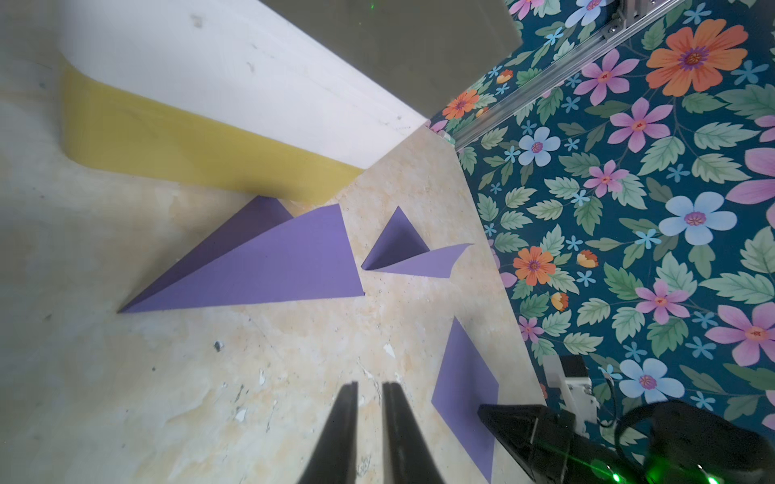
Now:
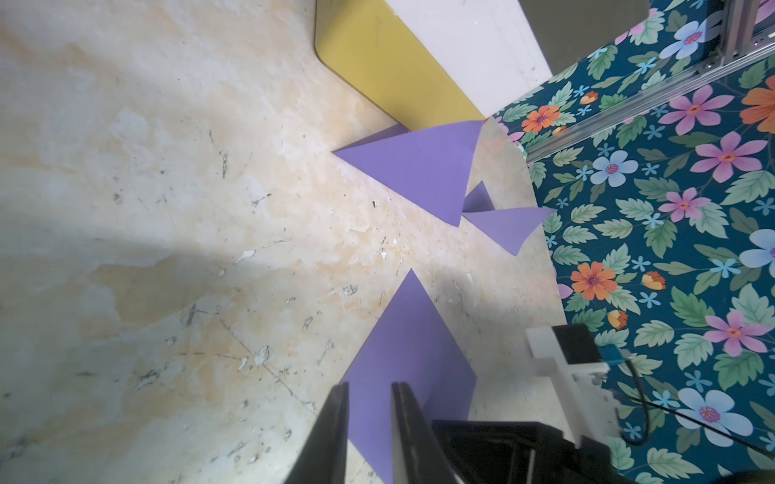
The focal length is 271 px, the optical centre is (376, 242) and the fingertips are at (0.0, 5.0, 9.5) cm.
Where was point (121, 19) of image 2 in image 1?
out of view
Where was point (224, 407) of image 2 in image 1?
out of view
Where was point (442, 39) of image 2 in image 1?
[252, 112]
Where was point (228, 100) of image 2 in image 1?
out of view
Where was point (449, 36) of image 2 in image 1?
[260, 108]
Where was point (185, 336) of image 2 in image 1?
out of view
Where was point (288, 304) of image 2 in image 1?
out of view
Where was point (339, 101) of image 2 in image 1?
[134, 214]
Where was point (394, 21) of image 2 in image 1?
[163, 109]
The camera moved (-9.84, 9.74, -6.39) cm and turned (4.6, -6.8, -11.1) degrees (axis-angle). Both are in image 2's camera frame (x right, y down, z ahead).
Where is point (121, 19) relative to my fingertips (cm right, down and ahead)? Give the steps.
In image 1: out of view, so can't triangulate
Estimated depth ≈ 15.2 cm
Right of the camera ≈ -14.3 cm
Down from the camera ≈ -11.8 cm
From the fingertips = (right, down, depth) − fingertips = (-14.3, -11.8, 15.2) − (0.0, 5.0, 9.5) = (-14.3, -16.8, 5.7) cm
Between the fingers? no
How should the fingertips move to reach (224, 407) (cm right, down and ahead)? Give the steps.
In image 1: out of view, so can't triangulate
Estimated depth ≈ 13.6 cm
Right of the camera ≈ -7.6 cm
Down from the camera ≈ 7.7 cm
From the fingertips = (right, down, depth) − fingertips = (-7.6, 7.7, 13.6) − (0.0, 5.0, 9.5) = (-7.6, 2.7, 4.1) cm
Between the fingers? no
